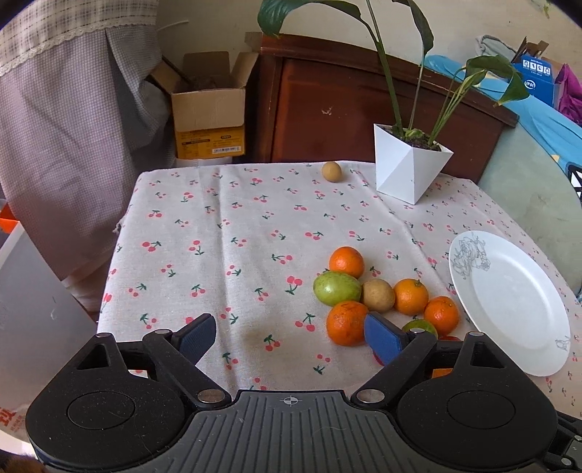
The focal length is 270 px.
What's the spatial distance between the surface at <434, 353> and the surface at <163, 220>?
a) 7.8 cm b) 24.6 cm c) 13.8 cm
b)
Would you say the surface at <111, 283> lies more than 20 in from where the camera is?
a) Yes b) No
b)
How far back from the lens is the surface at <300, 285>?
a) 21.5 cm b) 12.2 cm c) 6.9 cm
a)
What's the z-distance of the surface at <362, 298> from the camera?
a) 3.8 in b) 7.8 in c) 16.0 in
b)
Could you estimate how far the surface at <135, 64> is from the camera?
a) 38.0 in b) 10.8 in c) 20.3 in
b)
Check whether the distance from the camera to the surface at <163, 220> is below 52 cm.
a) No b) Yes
b)
